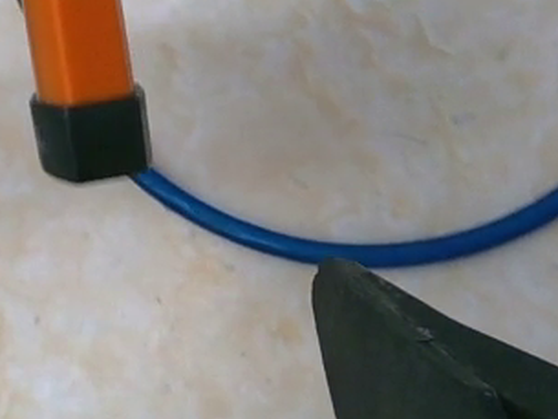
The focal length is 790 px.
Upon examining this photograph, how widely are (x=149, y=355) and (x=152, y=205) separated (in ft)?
0.24

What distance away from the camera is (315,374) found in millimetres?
377

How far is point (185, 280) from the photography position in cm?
39.1

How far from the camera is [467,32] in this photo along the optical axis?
0.41 m

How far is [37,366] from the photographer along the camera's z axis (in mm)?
387

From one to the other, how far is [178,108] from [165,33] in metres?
0.04

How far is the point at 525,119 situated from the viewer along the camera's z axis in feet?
1.29

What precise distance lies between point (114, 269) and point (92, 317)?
2.6 centimetres

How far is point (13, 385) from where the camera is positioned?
38.6 centimetres

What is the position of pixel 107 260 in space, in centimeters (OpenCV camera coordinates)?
(-8.8, 2.6, 39.6)

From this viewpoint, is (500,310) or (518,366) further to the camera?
(500,310)

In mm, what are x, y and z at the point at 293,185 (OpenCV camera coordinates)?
(5, -12, 396)

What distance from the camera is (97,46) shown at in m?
0.15

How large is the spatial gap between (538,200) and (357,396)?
0.27m

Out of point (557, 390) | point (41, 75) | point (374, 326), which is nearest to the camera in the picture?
point (557, 390)

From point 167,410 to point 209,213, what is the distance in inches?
3.79

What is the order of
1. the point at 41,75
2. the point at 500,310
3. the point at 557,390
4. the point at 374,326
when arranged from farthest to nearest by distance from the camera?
the point at 500,310, the point at 41,75, the point at 374,326, the point at 557,390

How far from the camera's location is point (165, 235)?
39.6 cm

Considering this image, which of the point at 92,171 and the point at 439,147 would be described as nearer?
the point at 92,171

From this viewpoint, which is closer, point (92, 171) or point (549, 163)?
point (92, 171)

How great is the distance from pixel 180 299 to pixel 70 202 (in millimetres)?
78

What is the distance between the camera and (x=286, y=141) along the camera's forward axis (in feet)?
1.32

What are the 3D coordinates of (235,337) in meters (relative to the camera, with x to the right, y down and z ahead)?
(-0.023, 0.061, 0.383)
